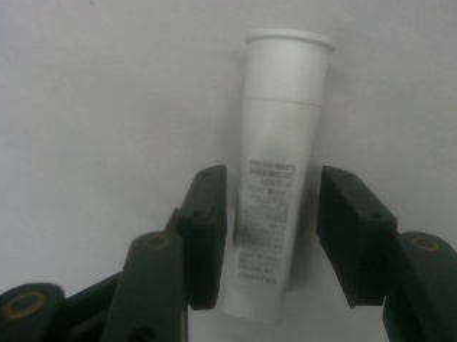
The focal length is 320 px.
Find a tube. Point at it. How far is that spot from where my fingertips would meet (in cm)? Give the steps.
Where the fingertips would meet: at (270, 187), depth ≈ 11.2 cm
Tube: at (275, 191), depth ≈ 9.3 cm
Ahead = object depth − fingertip depth = 9.3 − 11.2 = -1.9 cm
Right of the fingertips ≈ 0.0 cm
Down from the fingertips ≈ 0.0 cm
Total distance = √(ahead² + right² + down²) = √((-1.9)² + 0.0² + 0.0²) = 1.9 cm
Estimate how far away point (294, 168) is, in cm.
9.1
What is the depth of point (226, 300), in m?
0.10
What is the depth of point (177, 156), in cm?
12.0
